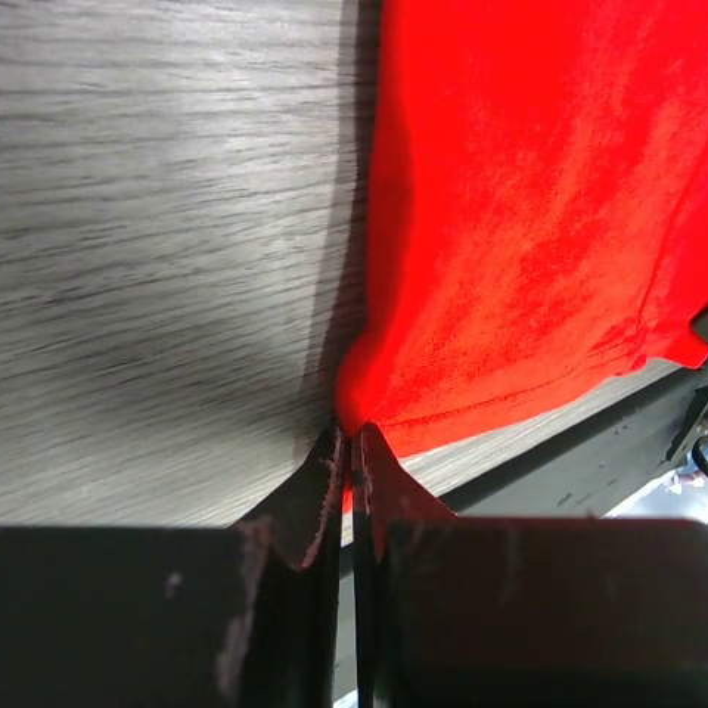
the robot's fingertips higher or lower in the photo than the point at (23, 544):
higher
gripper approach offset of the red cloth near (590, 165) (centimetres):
4.9
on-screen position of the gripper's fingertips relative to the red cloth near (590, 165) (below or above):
below
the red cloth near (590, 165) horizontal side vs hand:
right
